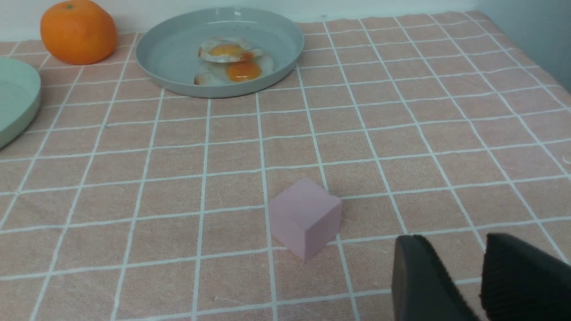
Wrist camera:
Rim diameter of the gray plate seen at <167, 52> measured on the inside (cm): 17
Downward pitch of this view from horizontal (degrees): 43
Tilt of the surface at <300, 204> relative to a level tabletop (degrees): 1
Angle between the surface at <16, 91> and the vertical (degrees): 79
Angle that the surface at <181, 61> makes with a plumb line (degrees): 90
